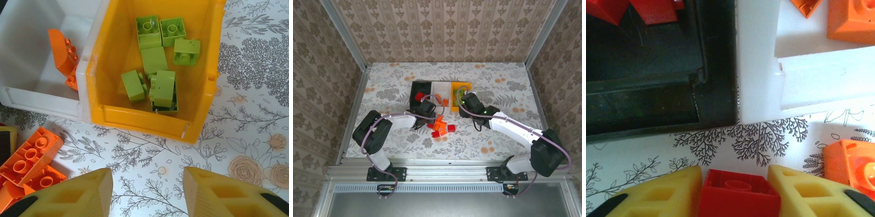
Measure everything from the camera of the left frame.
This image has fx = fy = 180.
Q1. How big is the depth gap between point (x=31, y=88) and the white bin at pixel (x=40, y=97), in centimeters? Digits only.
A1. 4.1

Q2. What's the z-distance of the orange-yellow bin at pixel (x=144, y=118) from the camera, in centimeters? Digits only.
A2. 18.8

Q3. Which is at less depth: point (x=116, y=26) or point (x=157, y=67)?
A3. point (x=116, y=26)

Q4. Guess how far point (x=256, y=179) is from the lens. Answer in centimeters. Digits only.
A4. 20.2

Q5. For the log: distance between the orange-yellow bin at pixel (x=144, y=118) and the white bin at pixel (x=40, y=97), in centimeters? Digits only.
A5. 12.5

